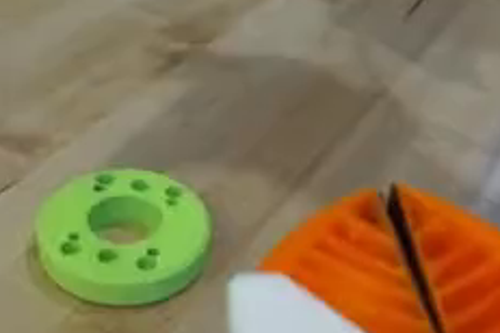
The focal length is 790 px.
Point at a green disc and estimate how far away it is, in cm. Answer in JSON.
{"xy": [124, 225], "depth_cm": 41.7}
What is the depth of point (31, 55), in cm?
56.6
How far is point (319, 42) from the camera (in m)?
0.606
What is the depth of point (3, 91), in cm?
52.5
